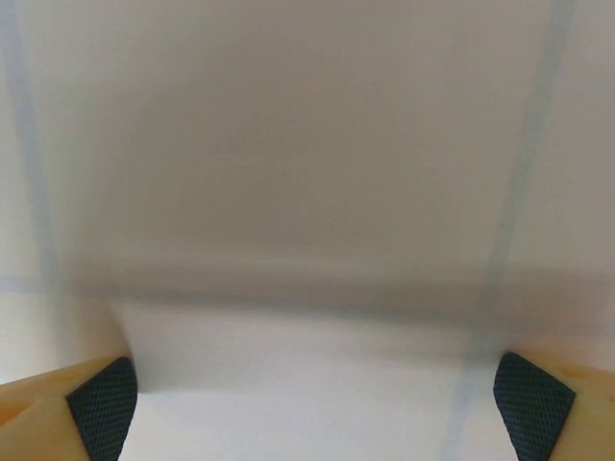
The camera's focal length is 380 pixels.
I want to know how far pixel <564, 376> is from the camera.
About 7.4 cm.
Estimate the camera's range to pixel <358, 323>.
About 9.1 cm.
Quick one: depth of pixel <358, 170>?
About 7.9 cm.
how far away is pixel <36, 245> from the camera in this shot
About 8.7 cm.
